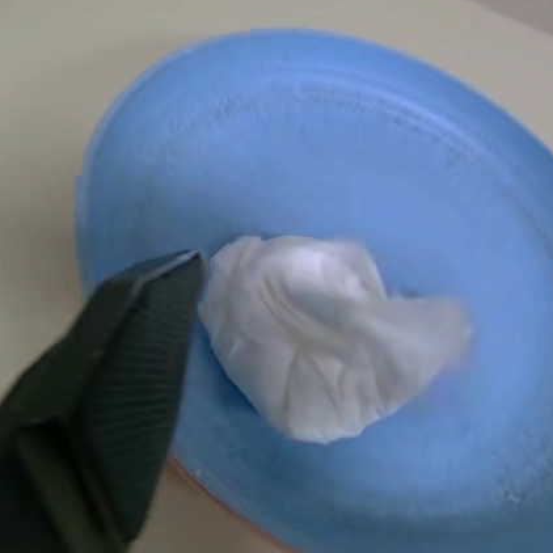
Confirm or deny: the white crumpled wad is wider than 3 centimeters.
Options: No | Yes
Yes
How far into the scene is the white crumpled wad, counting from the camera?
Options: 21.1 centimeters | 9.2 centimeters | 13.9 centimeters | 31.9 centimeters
13.9 centimeters
